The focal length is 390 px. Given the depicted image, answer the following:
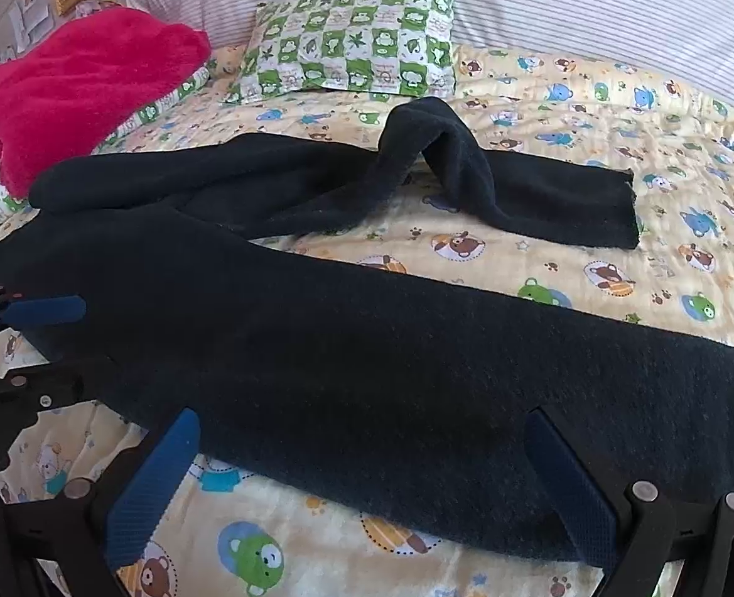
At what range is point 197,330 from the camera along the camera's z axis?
0.607ft

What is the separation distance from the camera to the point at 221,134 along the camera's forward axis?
0.423 meters

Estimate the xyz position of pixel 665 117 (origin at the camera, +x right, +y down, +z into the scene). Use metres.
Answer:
(0.399, -0.239, 0.357)

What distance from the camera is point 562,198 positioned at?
222 millimetres

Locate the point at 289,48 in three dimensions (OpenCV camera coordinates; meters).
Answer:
(-0.110, -0.358, 0.462)

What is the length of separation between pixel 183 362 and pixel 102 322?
3.09 inches

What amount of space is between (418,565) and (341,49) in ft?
1.753

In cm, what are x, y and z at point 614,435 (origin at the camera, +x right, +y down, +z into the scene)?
(9.1, 5.0, 11.4)

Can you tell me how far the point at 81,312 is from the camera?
6.94 inches

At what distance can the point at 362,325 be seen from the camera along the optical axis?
16.9 centimetres

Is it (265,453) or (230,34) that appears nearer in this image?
(265,453)

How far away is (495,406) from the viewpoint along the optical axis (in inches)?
5.21

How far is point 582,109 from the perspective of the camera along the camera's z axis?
14.56 inches

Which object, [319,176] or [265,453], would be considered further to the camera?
[319,176]

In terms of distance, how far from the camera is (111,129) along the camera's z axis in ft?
1.567

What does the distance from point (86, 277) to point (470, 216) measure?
0.273m

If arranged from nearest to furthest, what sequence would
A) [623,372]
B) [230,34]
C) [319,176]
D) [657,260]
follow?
[623,372] < [657,260] < [319,176] < [230,34]

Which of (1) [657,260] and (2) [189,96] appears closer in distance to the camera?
(1) [657,260]

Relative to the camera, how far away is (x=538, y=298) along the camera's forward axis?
0.599 ft

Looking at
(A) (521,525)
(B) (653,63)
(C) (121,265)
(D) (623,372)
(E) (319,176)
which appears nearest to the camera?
(A) (521,525)

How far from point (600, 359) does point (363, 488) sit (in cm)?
10.5

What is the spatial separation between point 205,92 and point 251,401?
66.5 centimetres

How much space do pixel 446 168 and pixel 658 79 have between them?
0.449 metres
